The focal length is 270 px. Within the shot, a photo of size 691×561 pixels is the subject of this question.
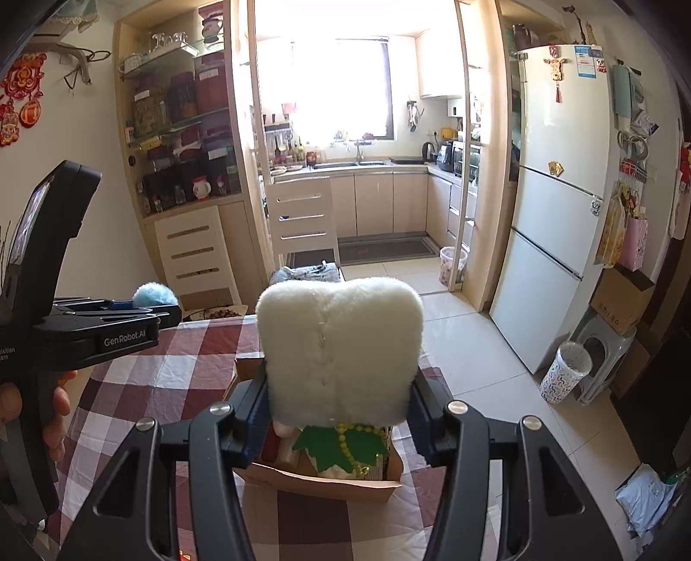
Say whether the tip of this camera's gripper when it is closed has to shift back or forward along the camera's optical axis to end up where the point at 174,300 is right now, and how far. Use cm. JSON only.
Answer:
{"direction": "forward", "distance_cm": 6.3}

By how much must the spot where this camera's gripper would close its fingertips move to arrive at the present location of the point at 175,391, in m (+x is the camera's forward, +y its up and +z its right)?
(0.342, -0.191, -0.359)

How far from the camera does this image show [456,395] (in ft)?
3.862

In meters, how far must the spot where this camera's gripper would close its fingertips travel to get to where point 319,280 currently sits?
1.238

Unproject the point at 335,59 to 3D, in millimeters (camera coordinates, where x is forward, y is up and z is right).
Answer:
(2115, 2517, -35)

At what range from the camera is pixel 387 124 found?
2.589 metres

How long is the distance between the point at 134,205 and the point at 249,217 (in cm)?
67.0

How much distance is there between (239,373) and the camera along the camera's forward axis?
0.335 metres

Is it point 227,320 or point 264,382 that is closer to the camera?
point 264,382

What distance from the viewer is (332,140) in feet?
8.598

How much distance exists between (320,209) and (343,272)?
92.2 cm

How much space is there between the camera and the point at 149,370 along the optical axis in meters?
0.515

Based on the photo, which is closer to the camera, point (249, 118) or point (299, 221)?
point (249, 118)

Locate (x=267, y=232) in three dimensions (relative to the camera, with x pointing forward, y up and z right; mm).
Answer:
(1432, 311, -398)

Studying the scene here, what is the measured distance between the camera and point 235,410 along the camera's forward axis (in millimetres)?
78

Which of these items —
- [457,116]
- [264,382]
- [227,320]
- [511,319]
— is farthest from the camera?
[457,116]

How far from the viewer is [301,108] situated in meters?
2.395

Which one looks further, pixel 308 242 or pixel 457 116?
pixel 457 116

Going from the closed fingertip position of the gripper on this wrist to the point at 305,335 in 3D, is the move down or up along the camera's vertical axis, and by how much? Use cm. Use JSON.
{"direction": "up", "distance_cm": 1.9}

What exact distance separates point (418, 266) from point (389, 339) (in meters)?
2.251

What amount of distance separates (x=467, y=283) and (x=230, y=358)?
1.724m

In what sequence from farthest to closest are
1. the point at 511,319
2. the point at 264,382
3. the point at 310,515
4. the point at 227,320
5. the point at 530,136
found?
1. the point at 511,319
2. the point at 530,136
3. the point at 227,320
4. the point at 310,515
5. the point at 264,382

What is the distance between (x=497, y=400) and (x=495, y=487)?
1.569 ft

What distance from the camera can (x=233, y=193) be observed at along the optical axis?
1.123 m

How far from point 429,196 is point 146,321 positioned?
2.691 m

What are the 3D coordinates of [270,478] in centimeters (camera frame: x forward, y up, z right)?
(26.9, -24.5, -8.8)

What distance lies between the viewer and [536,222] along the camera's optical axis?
1038mm
